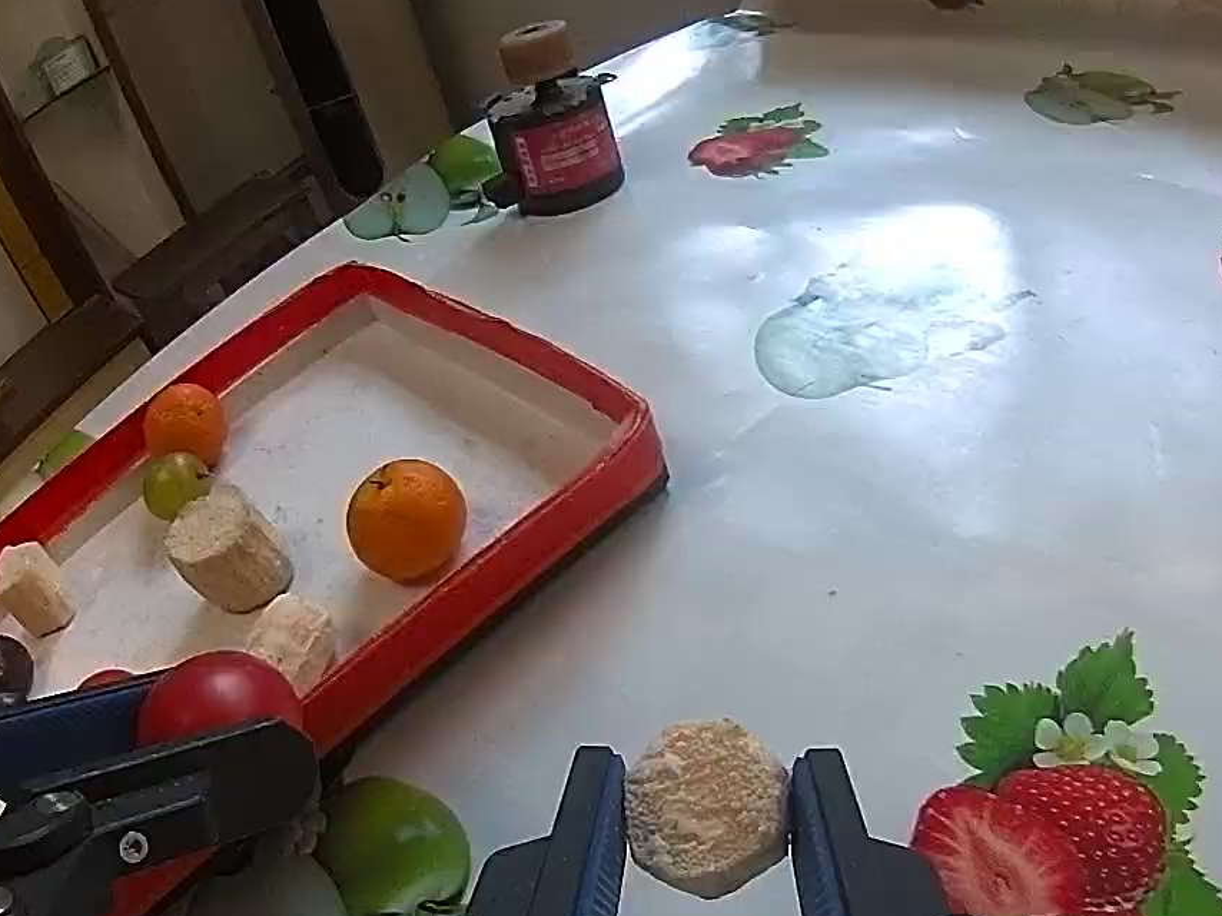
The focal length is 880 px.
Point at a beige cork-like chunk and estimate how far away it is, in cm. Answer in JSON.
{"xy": [707, 806], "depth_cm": 11.2}
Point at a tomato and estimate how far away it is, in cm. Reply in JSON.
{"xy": [219, 693], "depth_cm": 14.4}
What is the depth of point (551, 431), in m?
0.285
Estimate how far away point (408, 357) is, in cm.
33.5
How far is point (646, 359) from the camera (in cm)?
30.8
